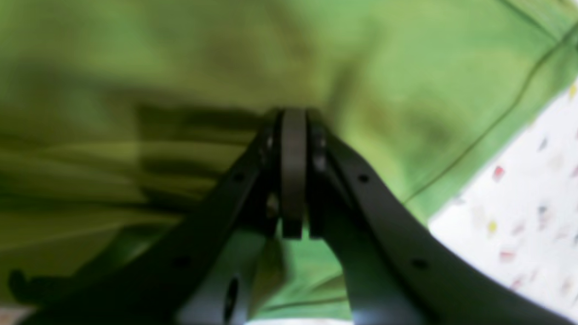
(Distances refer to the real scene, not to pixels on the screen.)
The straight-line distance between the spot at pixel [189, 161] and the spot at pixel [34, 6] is 7.0 cm.
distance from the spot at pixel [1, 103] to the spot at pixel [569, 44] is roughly 24.1 cm
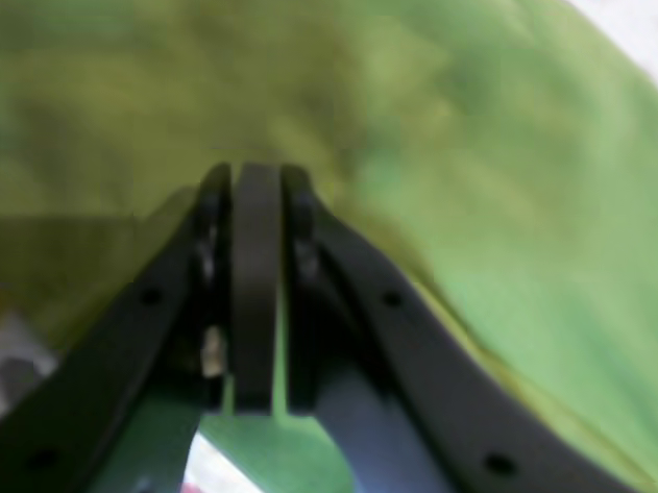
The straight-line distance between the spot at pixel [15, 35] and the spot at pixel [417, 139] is 10.7 cm.
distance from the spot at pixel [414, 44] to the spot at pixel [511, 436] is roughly 11.8 cm
